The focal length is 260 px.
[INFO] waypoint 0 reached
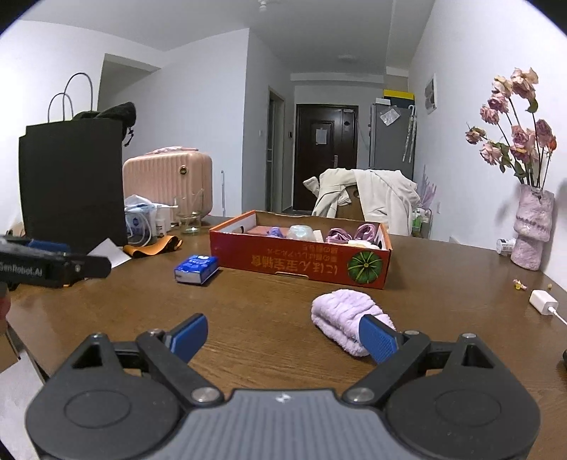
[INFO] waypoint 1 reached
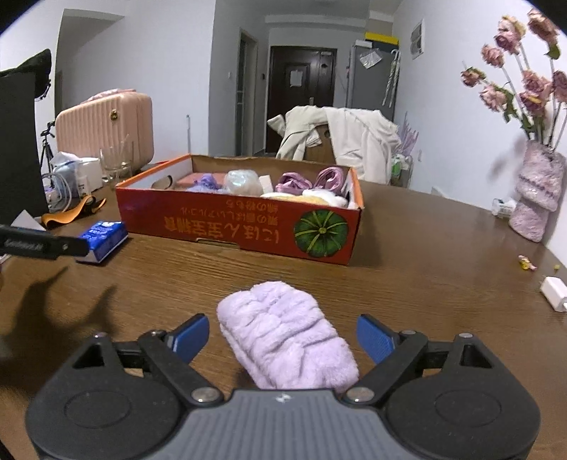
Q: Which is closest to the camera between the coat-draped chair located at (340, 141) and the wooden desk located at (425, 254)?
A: the wooden desk
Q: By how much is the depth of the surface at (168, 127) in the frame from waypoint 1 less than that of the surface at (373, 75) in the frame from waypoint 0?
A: 1074 mm
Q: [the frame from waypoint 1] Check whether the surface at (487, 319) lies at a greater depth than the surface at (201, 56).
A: no
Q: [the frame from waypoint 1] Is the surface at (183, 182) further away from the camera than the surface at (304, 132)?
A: no
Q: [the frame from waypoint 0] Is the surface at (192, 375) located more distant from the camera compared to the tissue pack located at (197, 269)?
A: no
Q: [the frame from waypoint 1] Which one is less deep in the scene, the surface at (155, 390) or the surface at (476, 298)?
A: the surface at (155, 390)
